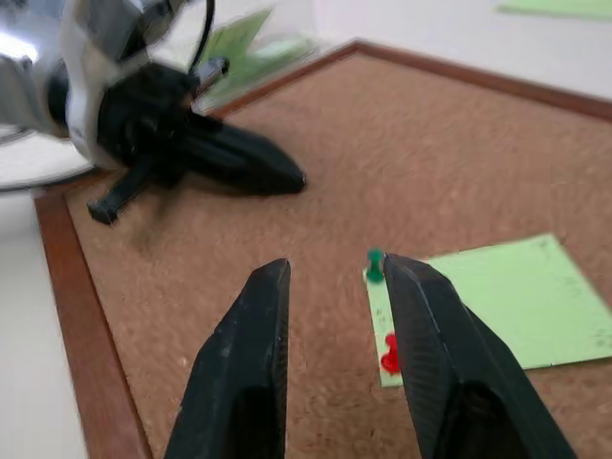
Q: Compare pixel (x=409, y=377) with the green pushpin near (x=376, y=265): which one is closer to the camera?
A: pixel (x=409, y=377)
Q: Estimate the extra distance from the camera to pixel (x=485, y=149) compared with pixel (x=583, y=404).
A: 9.1 cm
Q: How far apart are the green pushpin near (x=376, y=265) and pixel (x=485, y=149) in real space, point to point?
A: 10.0 cm
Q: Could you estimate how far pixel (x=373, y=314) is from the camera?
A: 14.4 cm
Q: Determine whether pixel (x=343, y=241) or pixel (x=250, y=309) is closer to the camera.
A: pixel (x=250, y=309)
